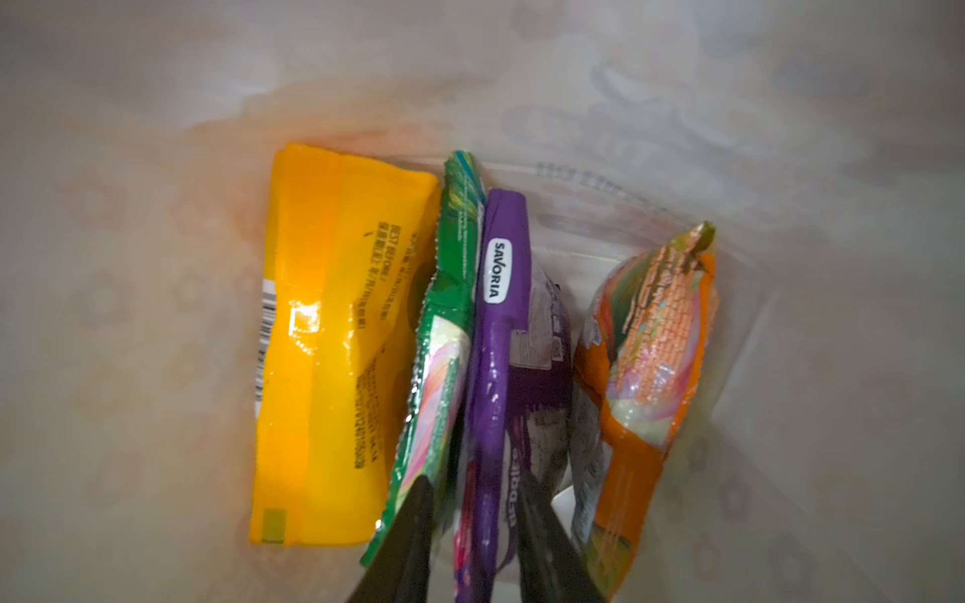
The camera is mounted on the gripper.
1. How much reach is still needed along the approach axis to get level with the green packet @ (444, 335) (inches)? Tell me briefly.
Looks like 1.1 inches.
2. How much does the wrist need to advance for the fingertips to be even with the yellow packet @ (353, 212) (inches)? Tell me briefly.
Roughly 2.2 inches ahead of the tips.
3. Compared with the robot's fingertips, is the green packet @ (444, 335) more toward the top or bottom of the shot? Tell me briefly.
The green packet @ (444, 335) is nearer the top of the shot than the robot's fingertips.
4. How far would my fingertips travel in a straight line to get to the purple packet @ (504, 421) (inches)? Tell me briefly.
0.8 inches in a straight line.
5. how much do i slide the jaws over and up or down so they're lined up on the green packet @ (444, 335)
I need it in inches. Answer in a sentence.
Jog 0.3 inches to the left and 1.2 inches up.
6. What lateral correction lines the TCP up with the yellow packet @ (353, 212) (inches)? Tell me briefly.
Best guess: 1.6 inches to the left.
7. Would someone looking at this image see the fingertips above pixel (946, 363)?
No.
